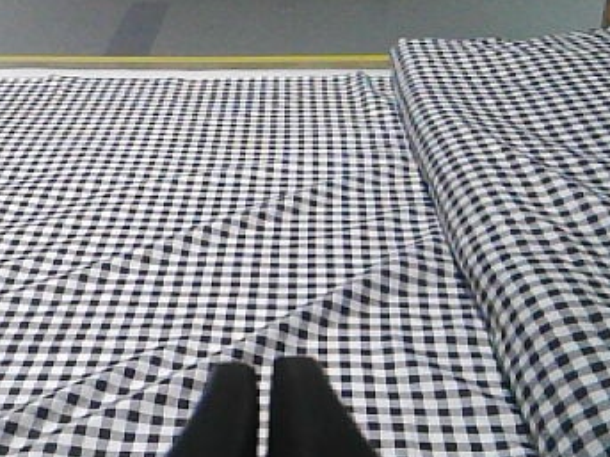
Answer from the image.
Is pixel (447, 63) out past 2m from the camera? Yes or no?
No.
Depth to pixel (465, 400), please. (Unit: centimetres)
79
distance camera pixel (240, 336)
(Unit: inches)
34
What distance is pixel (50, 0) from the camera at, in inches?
154
